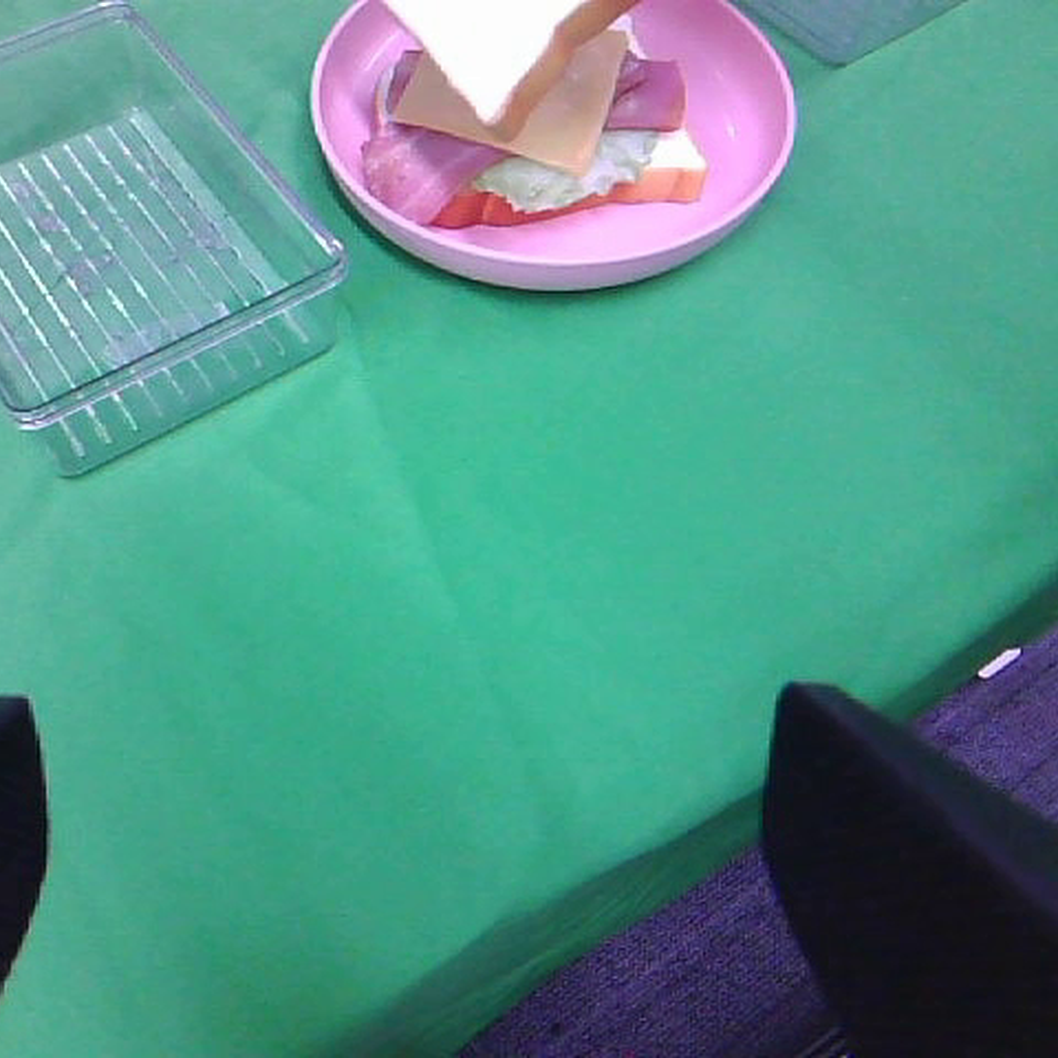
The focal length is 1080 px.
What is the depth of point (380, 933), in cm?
32.7
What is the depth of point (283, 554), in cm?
39.3
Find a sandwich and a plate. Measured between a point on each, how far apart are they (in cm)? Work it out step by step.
Sandwich: pixel (452, 159), depth ≈ 45.6 cm
Plate: pixel (741, 120), depth ≈ 49.3 cm
Difference across the image ≈ 13.5 cm
Depth difference = 49.3 − 45.6 = 3.7 cm
Total distance = √(difference across the image² + depth difference²) = √(13.5² + 3.7²) = 14.0 cm
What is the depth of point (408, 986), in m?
0.322
